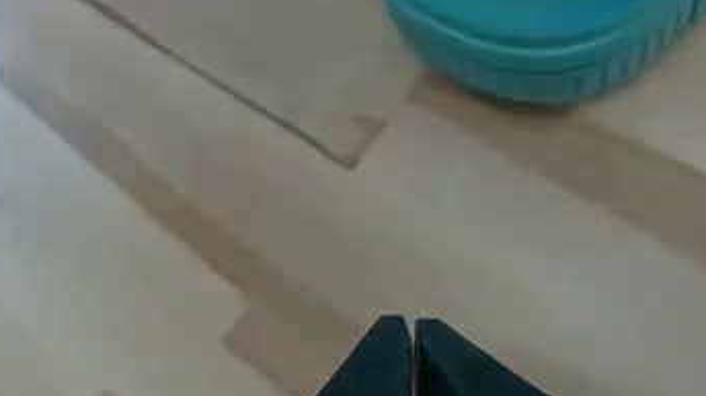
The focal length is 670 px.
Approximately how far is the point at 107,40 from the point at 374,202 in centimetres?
12.9

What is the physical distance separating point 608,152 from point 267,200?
94mm

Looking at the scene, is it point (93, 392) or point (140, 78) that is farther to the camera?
point (140, 78)

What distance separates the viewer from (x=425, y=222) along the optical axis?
176 mm

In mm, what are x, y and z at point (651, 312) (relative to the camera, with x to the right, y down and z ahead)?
(67, 26, 147)

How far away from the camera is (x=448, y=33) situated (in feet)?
0.545

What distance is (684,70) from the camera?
167 millimetres

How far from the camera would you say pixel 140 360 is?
0.624 feet

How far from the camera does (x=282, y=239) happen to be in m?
0.189

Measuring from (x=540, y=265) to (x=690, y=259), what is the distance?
3.3cm

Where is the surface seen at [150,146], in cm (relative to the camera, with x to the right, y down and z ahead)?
(-6.6, -1.7, 22.0)

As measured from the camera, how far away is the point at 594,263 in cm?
15.6

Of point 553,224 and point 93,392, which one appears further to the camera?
point 93,392

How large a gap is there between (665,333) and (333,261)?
84 millimetres

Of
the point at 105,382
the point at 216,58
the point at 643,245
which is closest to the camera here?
the point at 643,245

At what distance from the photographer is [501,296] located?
16.1 centimetres

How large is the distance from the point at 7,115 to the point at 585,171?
0.206m

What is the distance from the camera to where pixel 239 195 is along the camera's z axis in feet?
0.657

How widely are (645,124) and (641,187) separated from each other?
0.68 inches

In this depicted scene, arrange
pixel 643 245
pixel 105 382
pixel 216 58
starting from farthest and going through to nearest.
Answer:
1. pixel 216 58
2. pixel 105 382
3. pixel 643 245

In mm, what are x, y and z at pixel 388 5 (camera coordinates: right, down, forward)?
(9, -50, 178)

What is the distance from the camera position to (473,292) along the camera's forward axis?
6.45 inches

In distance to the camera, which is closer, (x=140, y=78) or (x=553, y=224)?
(x=553, y=224)
